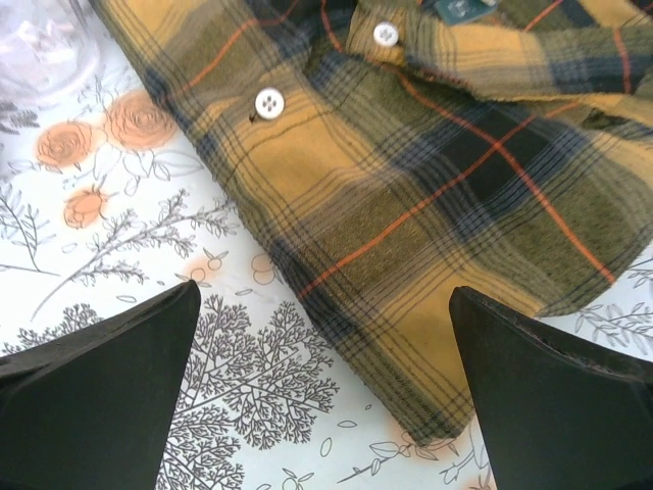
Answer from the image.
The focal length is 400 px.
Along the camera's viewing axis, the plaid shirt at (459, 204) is sixteen centimetres out.
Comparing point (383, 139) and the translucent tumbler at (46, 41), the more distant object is the translucent tumbler at (46, 41).
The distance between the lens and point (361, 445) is sixteen centimetres.
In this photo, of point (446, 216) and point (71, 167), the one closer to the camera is point (446, 216).
